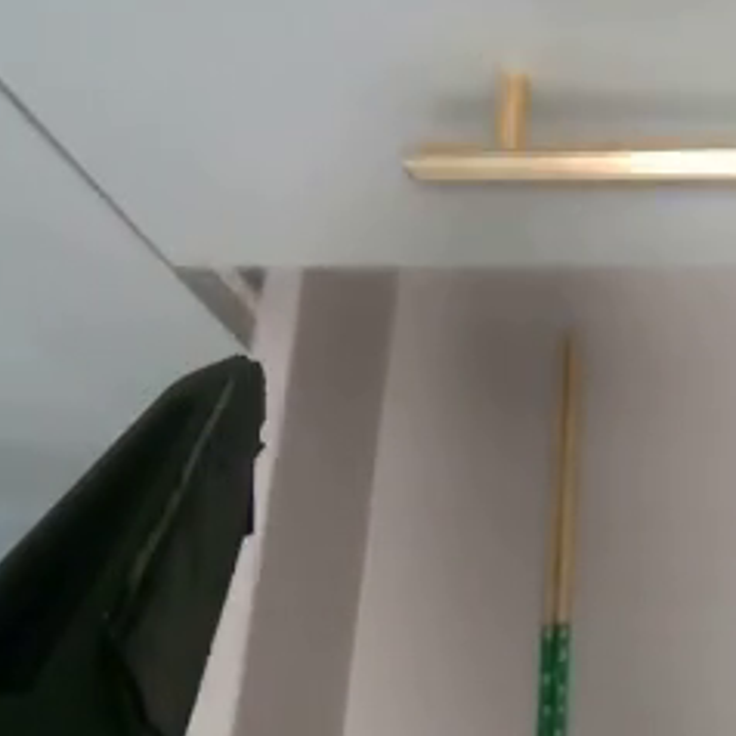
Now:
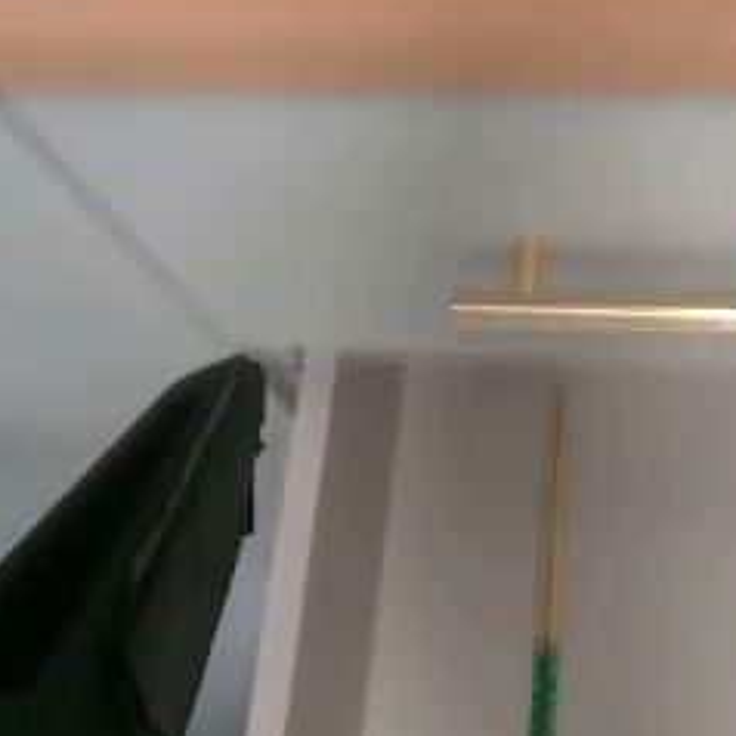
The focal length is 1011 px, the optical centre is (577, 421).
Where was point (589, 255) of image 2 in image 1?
[587, 83]
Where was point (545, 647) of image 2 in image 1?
[554, 631]
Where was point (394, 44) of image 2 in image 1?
out of view
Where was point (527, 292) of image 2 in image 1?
[507, 142]
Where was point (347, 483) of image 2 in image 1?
[319, 431]
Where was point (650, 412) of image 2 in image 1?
[674, 362]
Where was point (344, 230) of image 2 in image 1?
[270, 48]
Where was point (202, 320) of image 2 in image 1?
[119, 204]
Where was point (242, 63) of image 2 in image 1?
out of view
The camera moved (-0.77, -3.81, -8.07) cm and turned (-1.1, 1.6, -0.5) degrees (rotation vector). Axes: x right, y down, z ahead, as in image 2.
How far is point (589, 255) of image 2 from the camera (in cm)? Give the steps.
Same point in image 1: (587, 83)
Lens distortion: small
With the camera's turn undone = (587, 83) rotated by (1.1, -1.6, 0.5) degrees = (562, 61)
Parallax in y = 61 − 255 = -194 px
Pixels from centre = 61 − 421 = -360 px
Depth = (focal length × move down − pixels from centre × move ahead) / parallax = (1011 × (-3.81) − (-360) × (-8.07)) / (-194) = (-3851.91 − 2905.2) / (-194) = -6757.11 / (-194) = 34.8 cm
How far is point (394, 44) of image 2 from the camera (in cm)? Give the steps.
Same point in image 1: out of view, so can't triangulate
Depth ≈ 26.8 cm
